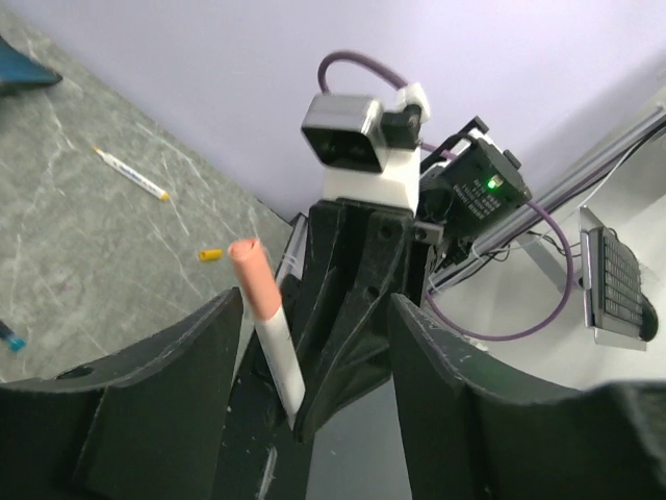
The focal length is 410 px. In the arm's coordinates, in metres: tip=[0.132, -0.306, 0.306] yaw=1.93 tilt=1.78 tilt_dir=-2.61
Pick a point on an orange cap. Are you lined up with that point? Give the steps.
Orange cap: pixel (246, 254)
Where the gripper would land if lowered straight down: (278, 336)
Gap right in the picture ≈ -0.031 m
Gap up in the picture ≈ -0.001 m
Picture right, in the arm's axes = (cos(yaw), sin(yaw)) = (cos(1.93), sin(1.93)) = (-0.352, 0.936)
Picture up, in the arm's axes = (-sin(yaw), cos(yaw)) = (-0.936, -0.352)
Move = gap right × picture right + gap up × picture up = -0.031 × (-0.352, 0.936) + (-0.001) × (-0.936, -0.352) = (0.012, -0.029) m
Goal = tip + move = (0.132, -0.306) + (0.012, -0.029) = (0.144, -0.335) m
Length of the move = √(0.012² + (-0.029)²) = 0.031 m
Lined up (within 0.02 m)? 0.031 ≥ 0.02, so no
